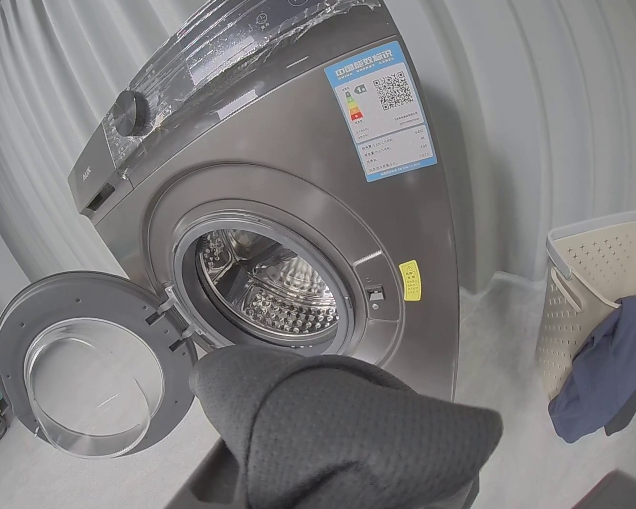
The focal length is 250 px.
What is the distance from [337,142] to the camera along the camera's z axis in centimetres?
23.1

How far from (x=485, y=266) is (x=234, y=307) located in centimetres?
83.4

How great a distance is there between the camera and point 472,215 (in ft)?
2.371

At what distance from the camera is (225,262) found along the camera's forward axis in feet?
2.405

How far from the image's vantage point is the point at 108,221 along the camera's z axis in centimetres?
37.0

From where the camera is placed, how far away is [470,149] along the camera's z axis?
0.636m

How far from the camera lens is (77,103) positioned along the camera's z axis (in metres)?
0.696

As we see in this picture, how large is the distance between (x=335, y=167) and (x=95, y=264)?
1880mm

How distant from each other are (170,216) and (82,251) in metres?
1.711

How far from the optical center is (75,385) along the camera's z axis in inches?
11.99

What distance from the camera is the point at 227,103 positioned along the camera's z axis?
0.226m

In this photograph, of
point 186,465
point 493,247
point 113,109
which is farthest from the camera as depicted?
point 493,247

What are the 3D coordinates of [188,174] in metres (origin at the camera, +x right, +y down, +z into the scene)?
(-0.166, -0.110, 0.292)

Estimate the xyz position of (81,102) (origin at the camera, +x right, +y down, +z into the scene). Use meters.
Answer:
(-0.989, -0.721, 0.692)

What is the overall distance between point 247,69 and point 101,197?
36.4 cm

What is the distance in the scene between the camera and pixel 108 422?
34.8 centimetres

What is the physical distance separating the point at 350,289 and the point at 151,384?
17.96 inches

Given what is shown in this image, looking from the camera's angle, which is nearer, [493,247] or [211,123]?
[211,123]

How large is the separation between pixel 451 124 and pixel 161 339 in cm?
89.0

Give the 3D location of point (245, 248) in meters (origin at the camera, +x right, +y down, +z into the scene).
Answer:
(-0.217, -0.020, 0.732)

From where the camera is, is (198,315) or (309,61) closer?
(309,61)

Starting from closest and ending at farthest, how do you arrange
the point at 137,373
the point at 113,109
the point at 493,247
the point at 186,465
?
the point at 113,109
the point at 137,373
the point at 186,465
the point at 493,247
